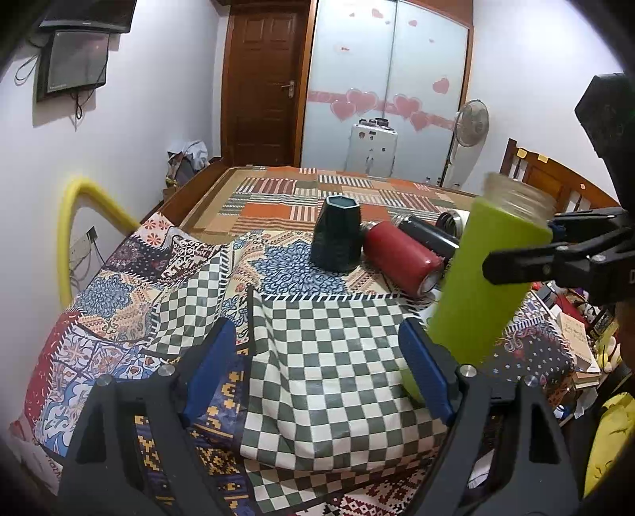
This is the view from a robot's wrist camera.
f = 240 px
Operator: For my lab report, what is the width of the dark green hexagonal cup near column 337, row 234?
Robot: 2.7in.
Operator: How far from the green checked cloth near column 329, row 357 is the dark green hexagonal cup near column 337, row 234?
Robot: 6.0in.
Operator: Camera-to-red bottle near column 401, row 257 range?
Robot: 11.2in.
